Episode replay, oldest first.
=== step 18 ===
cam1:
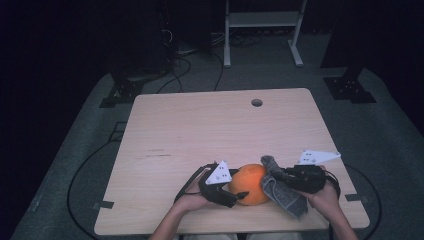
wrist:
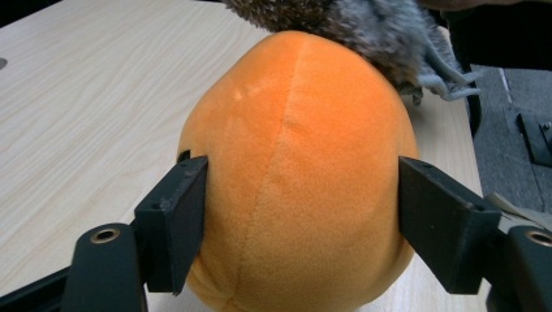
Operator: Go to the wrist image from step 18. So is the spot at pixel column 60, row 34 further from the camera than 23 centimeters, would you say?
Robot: yes
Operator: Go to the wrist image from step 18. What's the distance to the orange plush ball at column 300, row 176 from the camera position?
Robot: 7.7 centimeters
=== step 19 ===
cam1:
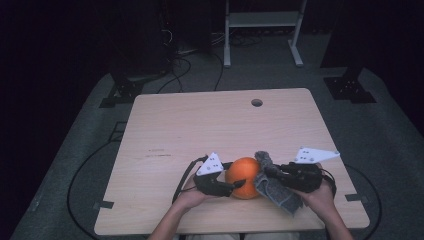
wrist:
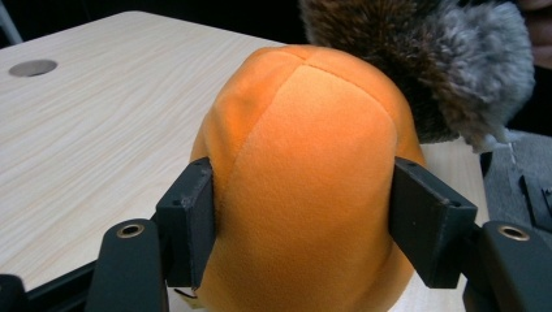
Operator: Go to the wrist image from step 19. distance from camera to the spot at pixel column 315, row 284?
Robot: 8.1 centimeters
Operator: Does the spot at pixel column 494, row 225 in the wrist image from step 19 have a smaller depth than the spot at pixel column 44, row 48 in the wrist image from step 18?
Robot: yes
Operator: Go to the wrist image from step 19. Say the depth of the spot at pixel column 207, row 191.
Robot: 8.0 centimeters
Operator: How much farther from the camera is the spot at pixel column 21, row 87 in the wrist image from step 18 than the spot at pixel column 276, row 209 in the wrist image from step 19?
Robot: 21.3 centimeters
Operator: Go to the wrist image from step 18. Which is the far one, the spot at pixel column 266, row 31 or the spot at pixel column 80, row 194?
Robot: the spot at pixel column 266, row 31
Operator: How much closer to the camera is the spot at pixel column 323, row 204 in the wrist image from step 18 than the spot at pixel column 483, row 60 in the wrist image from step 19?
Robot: 2.9 centimeters
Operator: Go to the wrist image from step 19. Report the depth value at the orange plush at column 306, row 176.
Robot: 7.9 centimeters
